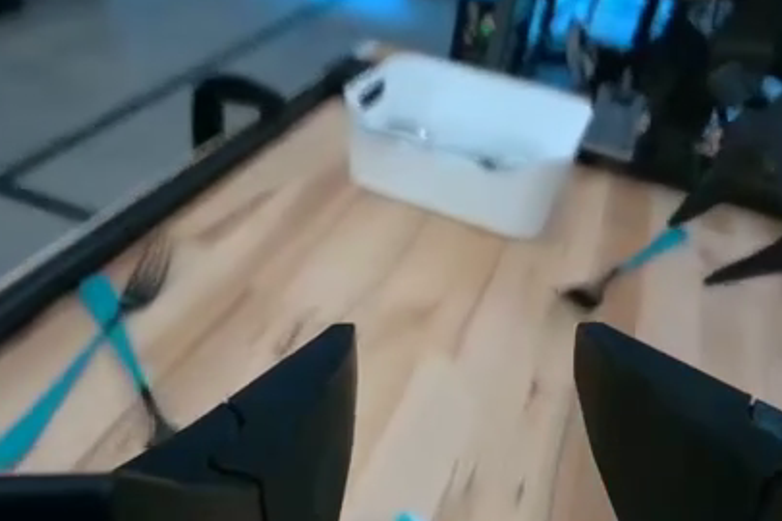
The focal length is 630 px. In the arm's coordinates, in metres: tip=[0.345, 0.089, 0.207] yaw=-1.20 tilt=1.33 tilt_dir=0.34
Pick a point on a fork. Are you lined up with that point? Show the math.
Fork: at (14, 442)
Going straight down, the gripper lands: below the picture
Gap right in the picture ≈ -0.186 m
Gap up in the picture ≈ 0.124 m
Picture right, in the arm's axes = (cos(yaw), sin(yaw)) = (cos(-1.20), sin(-1.20)) = (0.362, -0.932)
Picture up, in the arm's axes = (-sin(yaw), cos(yaw)) = (0.932, 0.362)
Move = gap right · picture right + gap up · picture up = -0.186 · (0.362, -0.932) + 0.124 · (0.932, 0.362) = (0.048, 0.218) m
New position = tip + move = (0.345, 0.089) + (0.048, 0.218) = (0.393, 0.307) m
Length of the move = √(0.048² + 0.218²) = 0.223 m
Lined up (within 0.02 m)? 0.223 ≥ 0.02, so no
